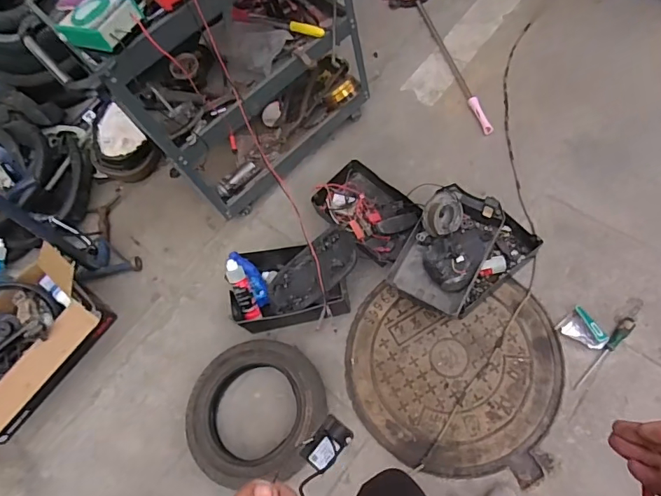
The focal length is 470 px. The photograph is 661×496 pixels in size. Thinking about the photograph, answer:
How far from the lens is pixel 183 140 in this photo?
123.7 centimetres

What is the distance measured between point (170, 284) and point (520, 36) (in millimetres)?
1517

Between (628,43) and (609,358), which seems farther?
(628,43)

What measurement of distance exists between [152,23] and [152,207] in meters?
0.80

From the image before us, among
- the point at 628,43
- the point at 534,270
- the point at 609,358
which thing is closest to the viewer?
the point at 609,358

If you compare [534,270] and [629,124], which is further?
[629,124]

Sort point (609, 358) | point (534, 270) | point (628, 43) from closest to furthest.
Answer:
1. point (609, 358)
2. point (534, 270)
3. point (628, 43)

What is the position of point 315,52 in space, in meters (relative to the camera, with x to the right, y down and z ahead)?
(-0.040, -0.544, 1.315)

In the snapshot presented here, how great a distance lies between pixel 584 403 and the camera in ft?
3.90

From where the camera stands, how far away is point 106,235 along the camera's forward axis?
1.65 m

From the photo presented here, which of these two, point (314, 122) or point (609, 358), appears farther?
point (314, 122)

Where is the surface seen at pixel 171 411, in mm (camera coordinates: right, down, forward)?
(-443, 458, 1353)

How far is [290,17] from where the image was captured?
1.41 metres

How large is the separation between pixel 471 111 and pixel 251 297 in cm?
97.3

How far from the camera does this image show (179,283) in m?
1.53

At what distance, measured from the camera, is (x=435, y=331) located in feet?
4.38

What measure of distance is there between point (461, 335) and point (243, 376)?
24.61 inches

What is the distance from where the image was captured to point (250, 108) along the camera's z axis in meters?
1.28

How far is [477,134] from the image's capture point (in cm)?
156.1

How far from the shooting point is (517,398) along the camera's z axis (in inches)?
48.20

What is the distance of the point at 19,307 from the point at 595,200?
1709mm

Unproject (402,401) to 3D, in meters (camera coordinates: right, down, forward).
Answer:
(0.200, 0.419, 1.272)

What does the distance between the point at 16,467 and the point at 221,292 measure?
72.1 centimetres
